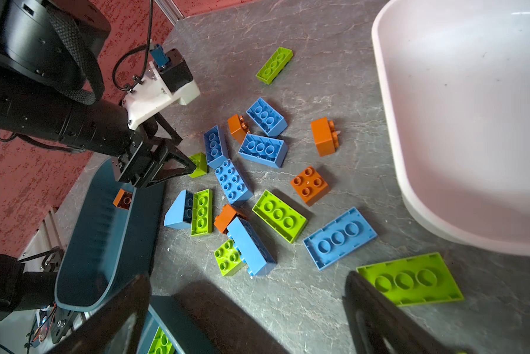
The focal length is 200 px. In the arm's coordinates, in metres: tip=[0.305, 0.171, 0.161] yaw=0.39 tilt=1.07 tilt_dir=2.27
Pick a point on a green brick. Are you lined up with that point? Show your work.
Green brick: pixel (271, 209)
Where the gripper would land if lowered straight down: (310, 288)
Offset right in the picture ~ -0.030 m
Offset up in the picture ~ 0.082 m
Picture right, in the arm's axes = (cos(yaw), sin(yaw)) = (cos(0.39), sin(0.39)) = (0.925, 0.380)
Picture up, in the arm's axes = (-sin(yaw), cos(yaw)) = (-0.380, 0.925)
Move = offset right * picture right + offset up * picture up = -0.030 * (0.925, 0.380) + 0.082 * (-0.380, 0.925) = (-0.059, 0.064) m
Target = tip + move = (0.305, 0.171) + (-0.059, 0.064) = (0.246, 0.235) m
Length of the move = sqrt((-0.059)**2 + 0.064**2) = 0.087 m
Lined up (within 0.02 m)? 0.087 >= 0.02, so no
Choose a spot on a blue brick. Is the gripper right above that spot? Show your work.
Blue brick: pixel (348, 231)
Where the gripper would land if lowered straight down: (310, 288)
Offset right in the picture ~ 0.049 m
Offset up in the picture ~ 0.047 m
Picture right, in the arm's axes = (cos(yaw), sin(yaw)) = (cos(0.39), sin(0.39)) = (0.925, 0.380)
Picture up, in the arm's axes = (-sin(yaw), cos(yaw)) = (-0.380, 0.925)
Move = offset right * picture right + offset up * picture up = 0.049 * (0.925, 0.380) + 0.047 * (-0.380, 0.925) = (0.027, 0.062) m
Target = tip + move = (0.305, 0.171) + (0.027, 0.062) = (0.332, 0.233) m
Length of the move = sqrt(0.027**2 + 0.062**2) = 0.068 m
Lined up (within 0.02 m)? 0.068 >= 0.02, so no
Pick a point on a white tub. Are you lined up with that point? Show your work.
White tub: pixel (452, 48)
Where the gripper would land if lowered straight down: (310, 288)
Offset right in the picture ~ 0.198 m
Offset up in the picture ~ 0.216 m
Picture right, in the arm's axes = (cos(yaw), sin(yaw)) = (cos(0.39), sin(0.39)) = (0.925, 0.380)
Picture up, in the arm's axes = (-sin(yaw), cos(yaw)) = (-0.380, 0.925)
Move = offset right * picture right + offset up * picture up = 0.198 * (0.925, 0.380) + 0.216 * (-0.380, 0.925) = (0.101, 0.275) m
Target = tip + move = (0.305, 0.171) + (0.101, 0.275) = (0.406, 0.446) m
Length of the move = sqrt(0.101**2 + 0.275**2) = 0.293 m
Lined up (within 0.02 m)? 0.293 >= 0.02, so no
